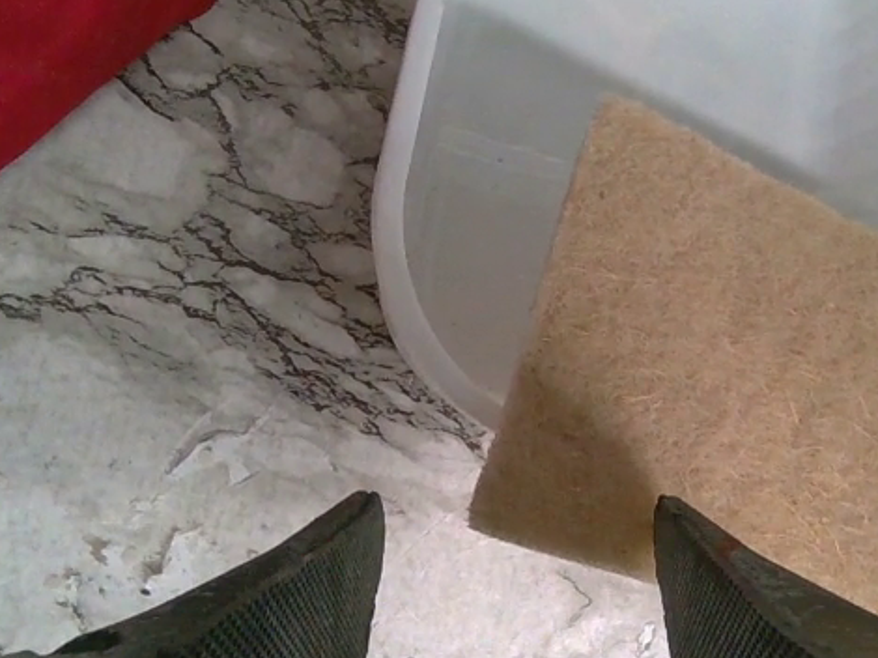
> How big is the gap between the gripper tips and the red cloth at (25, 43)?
Close to 5.5 in.
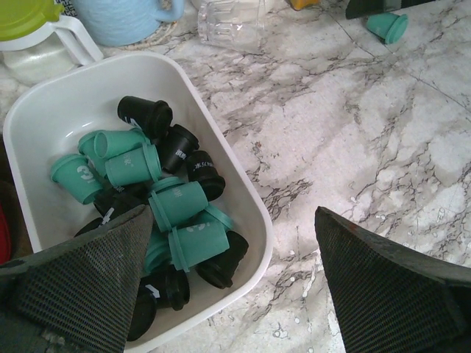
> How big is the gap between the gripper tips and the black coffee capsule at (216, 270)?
Close to 3.7 in.
